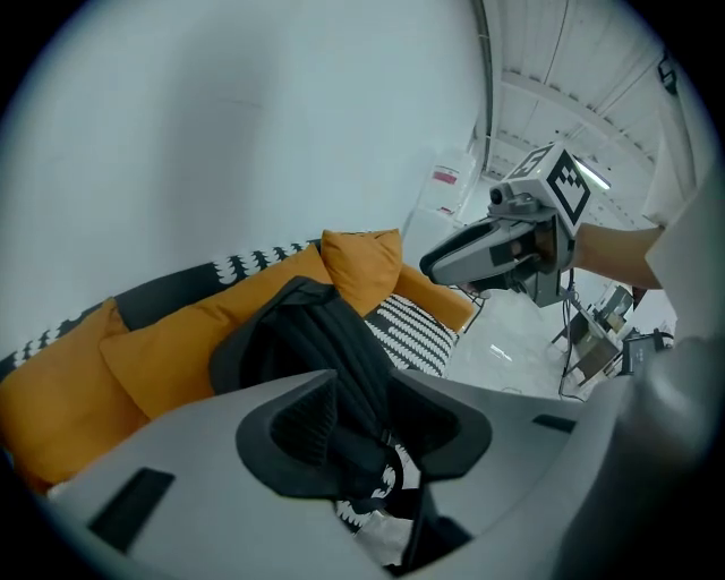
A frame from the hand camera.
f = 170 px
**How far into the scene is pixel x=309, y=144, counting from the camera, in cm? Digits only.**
41.5

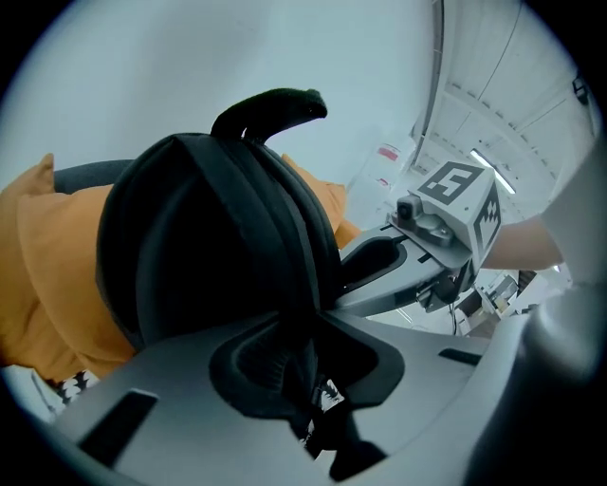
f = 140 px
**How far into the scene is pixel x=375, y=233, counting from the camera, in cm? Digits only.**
16.9

